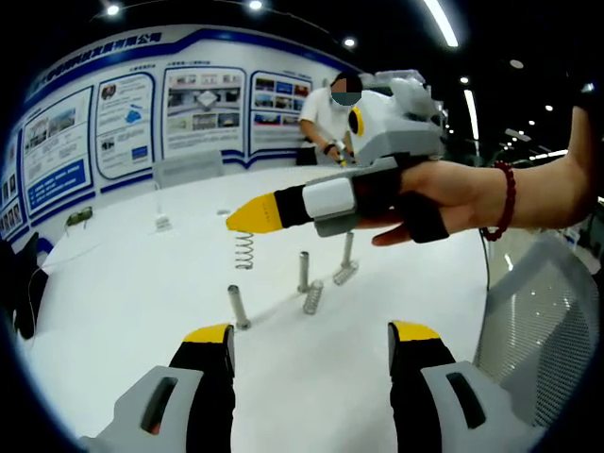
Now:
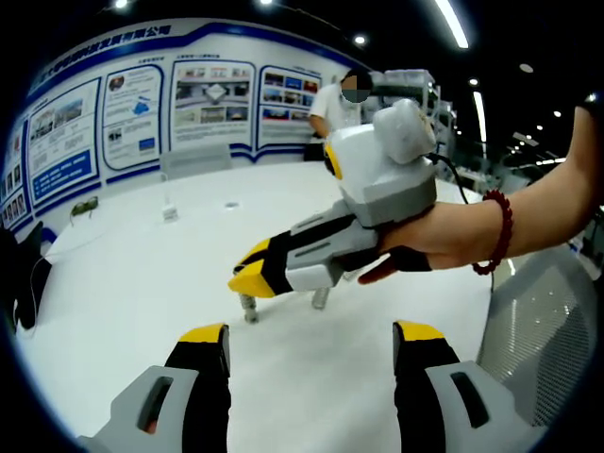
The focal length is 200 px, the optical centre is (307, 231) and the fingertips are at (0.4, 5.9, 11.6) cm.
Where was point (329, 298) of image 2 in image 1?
[320, 302]
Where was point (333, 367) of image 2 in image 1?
[329, 371]
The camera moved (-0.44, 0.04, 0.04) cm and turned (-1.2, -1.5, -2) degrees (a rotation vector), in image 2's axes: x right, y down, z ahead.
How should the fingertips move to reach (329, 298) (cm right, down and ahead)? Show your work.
Same point in image 1: (320, 302)
Lens distortion: small
Corrected for the turn = (320, 302) rotated by (1.2, 1.5, 2) degrees = (323, 298)
Shift in x = 323 − 329 = -6 px, too small to triangulate
Estimated depth ≈ 24.3 cm
Right of the camera ≈ 2.8 cm
Down from the camera ≈ 8.5 cm
Offset = (right, down, depth) − fingertips = (2.8, 8.5, 24.3) − (0.4, 5.9, 11.6) = (2.4, 2.6, 12.7) cm
Between the fingers? no
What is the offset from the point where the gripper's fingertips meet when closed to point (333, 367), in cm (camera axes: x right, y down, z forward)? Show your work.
Same point in image 1: (329, 371)
Lens distortion: too large to triangulate
Estimated depth ≈ 15.7 cm
Right of the camera ≈ 2.5 cm
Down from the camera ≈ 12.9 cm
Offset = (right, down, depth) − fingertips = (2.5, 12.9, 15.7) − (0.4, 5.9, 11.6) = (2.1, 7.0, 4.1) cm
Between the fingers? no
